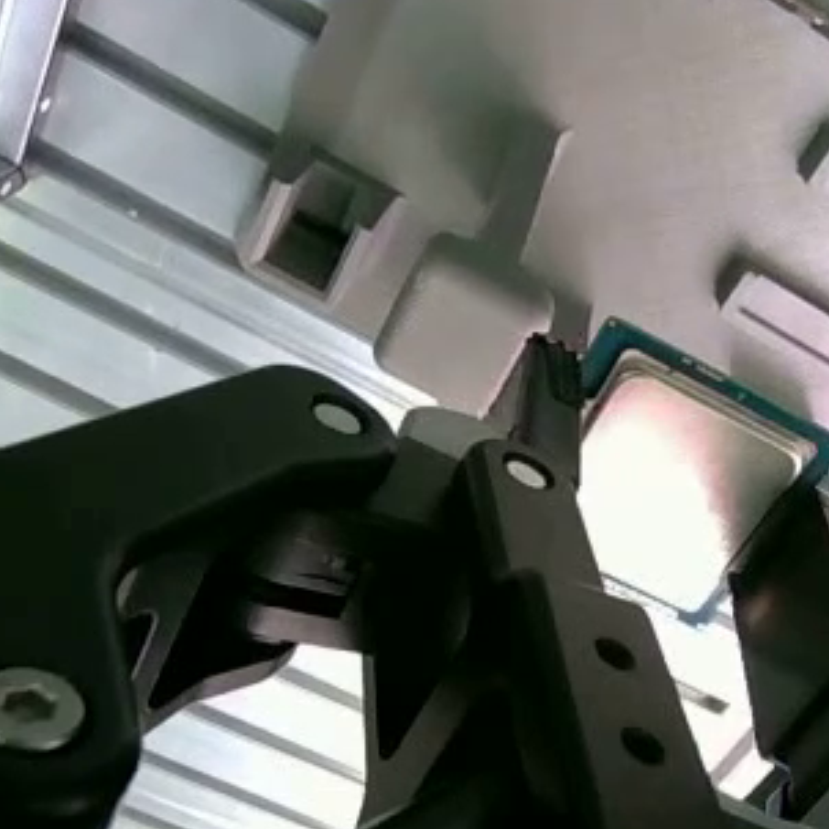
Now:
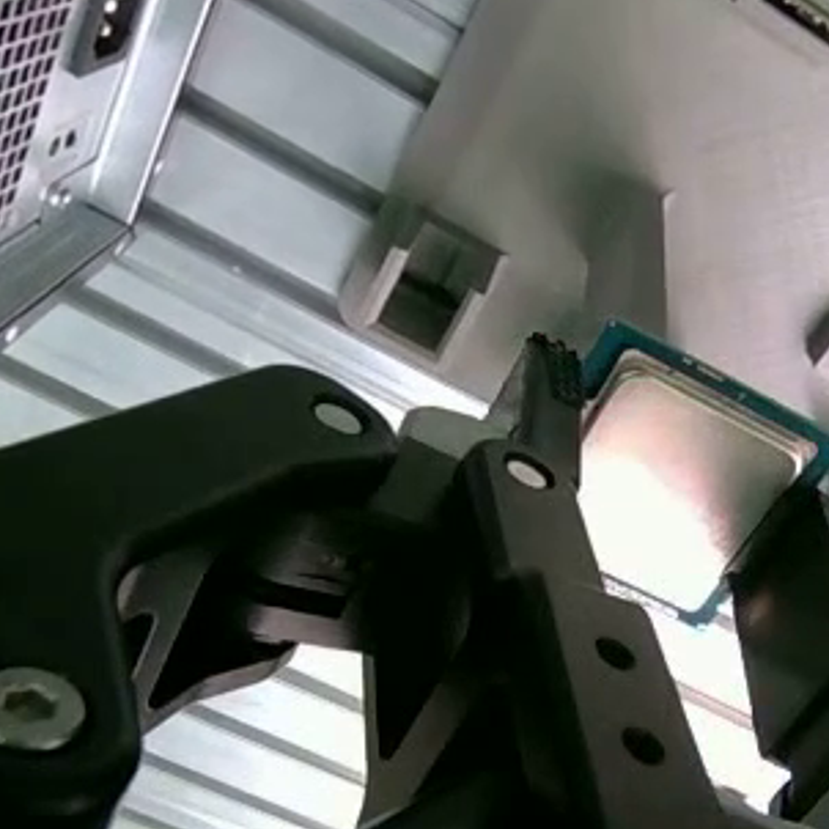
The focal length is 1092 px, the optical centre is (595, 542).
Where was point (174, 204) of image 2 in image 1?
[63, 144]
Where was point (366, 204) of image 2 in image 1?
[259, 144]
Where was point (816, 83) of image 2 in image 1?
[712, 14]
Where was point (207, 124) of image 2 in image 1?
[91, 59]
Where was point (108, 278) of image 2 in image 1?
out of view
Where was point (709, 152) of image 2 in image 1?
[605, 87]
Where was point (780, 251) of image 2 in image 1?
[683, 190]
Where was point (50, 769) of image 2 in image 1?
on the gripper
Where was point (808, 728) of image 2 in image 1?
on the gripper
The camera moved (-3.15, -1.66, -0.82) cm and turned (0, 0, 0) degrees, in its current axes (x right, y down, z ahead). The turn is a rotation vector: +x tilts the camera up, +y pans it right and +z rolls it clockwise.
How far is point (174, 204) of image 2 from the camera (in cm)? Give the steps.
Match in image 1: (63, 144)
Lens distortion: small
Without the rotation = (63, 144) rotated by (0, 0, 0) degrees = (63, 144)
Parallax in x = 63 − 174 = -111 px
Pixels from centre = 63 − 595 = -532 px
Depth = (focal length × move right − pixels from centre × move ahead) / parallax = (1092 × (-3.15) − (-532) × (-0.82)) / (-111) = (-3439.8 − 436.24) / (-111) = -3876.04 / (-111) = 34.9 cm
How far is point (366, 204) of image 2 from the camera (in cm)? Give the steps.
Match in image 1: (259, 144)
Lens distortion: small
Without the rotation = (259, 144) rotated by (0, 0, 0) degrees = (259, 144)
Parallax in x = 259 − 366 = -107 px
Pixels from centre = 259 − 595 = -336 px
Depth = (focal length × move right − pixels from centre × move ahead) / parallax = (1092 × (-3.15) − (-336) × (-0.82)) / (-107) = (-3439.8 − 275.52) / (-107) = -3715.32 / (-107) = 34.7 cm
